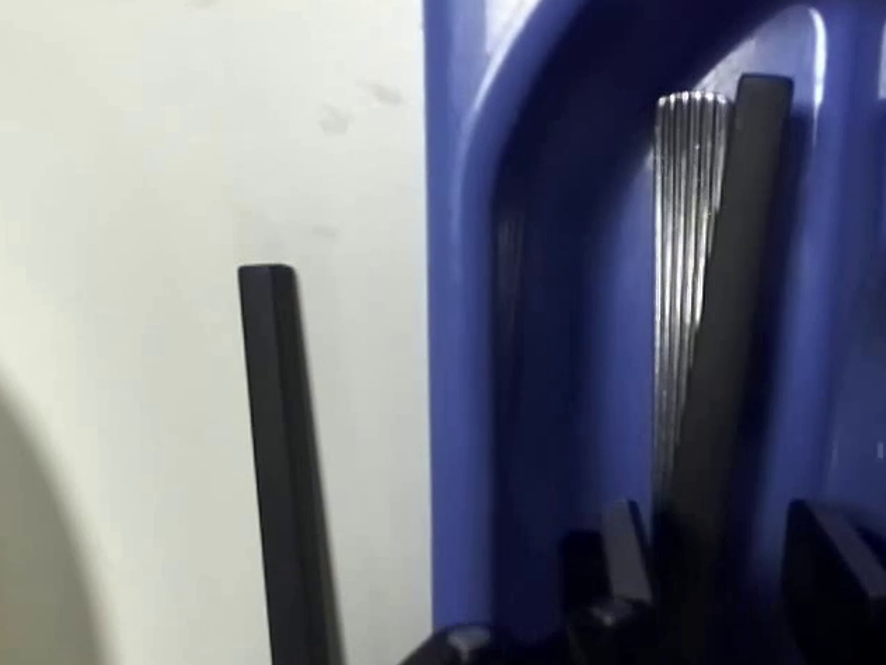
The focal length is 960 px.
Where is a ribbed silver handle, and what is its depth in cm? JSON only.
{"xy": [689, 205], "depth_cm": 17.0}
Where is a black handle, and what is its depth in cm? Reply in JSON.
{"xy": [747, 219], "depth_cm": 16.4}
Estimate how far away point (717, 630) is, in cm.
19.2
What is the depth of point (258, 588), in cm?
22.6
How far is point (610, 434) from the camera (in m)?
0.19
